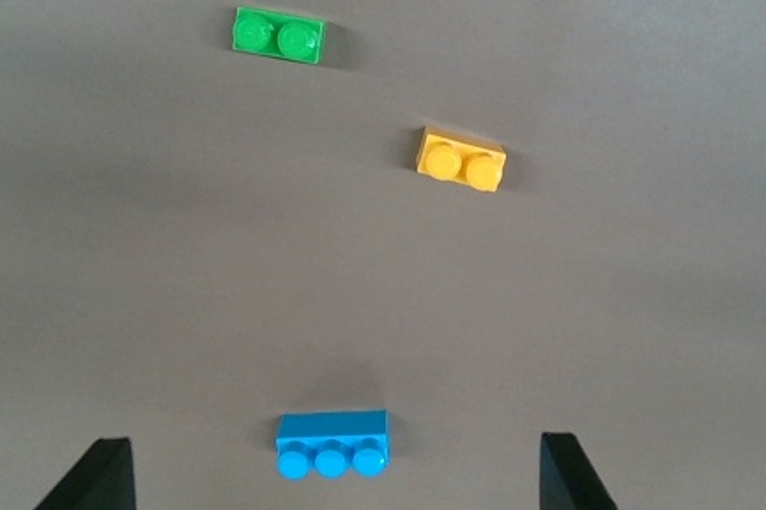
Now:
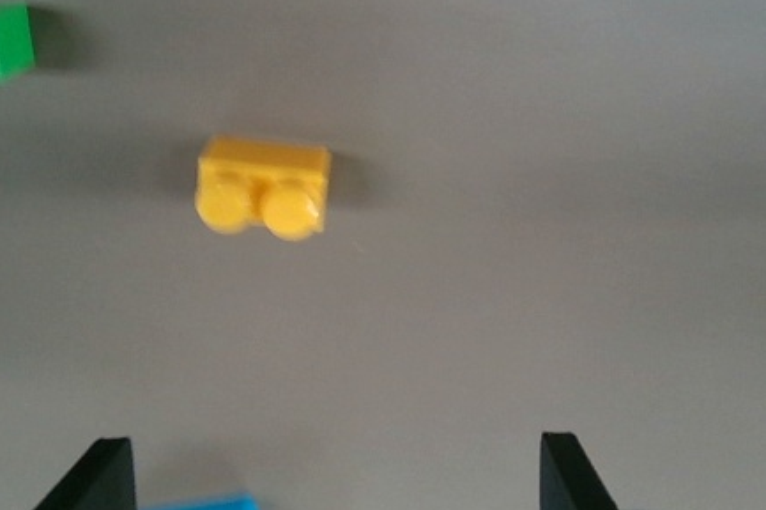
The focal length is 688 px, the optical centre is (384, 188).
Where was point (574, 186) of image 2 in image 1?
[662, 193]
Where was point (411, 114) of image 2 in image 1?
[560, 128]
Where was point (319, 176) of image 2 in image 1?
[503, 155]
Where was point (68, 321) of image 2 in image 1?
[293, 247]
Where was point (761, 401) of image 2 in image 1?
out of view
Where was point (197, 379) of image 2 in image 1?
[372, 307]
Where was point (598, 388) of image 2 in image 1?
[663, 355]
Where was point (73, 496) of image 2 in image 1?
on the gripper
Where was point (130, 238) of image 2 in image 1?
[353, 190]
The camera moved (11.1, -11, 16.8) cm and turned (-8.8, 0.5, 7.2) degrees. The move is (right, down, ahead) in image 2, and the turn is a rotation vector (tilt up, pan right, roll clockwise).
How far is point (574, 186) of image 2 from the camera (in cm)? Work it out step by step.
In image 1: (662, 193)
Lens distortion: small
Without the rotation = (662, 193) rotated by (8.8, -0.5, -7.2) degrees = (651, 52)
Disparity in y = 52 - 186 = -134 px
Pixels from centre = 52 - 188 = -136 px
Depth = (focal length * move down - pixels from centre * move ahead) / disparity = (688 * (-11) - (-136) * 16.8) / (-134) = (-7568 - (-2284.8)) / (-134) = -5283.2 / (-134) = 39.4 cm
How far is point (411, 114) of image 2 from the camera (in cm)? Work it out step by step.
In image 1: (560, 128)
Lens distortion: small
Without the rotation = (560, 128) rotated by (8.8, -0.5, -7.2) degrees = (543, -2)
Disparity in x = 543 - 411 = 132 px
Pixels from centre = 543 - 384 = 159 px
Depth = (focal length * move right - pixels from centre * move ahead) / disparity = (688 * 11.1 - 159 * 16.8) / 132 = (7636.8 - 2671.2) / 132 = 4965.6 / 132 = 37.6 cm
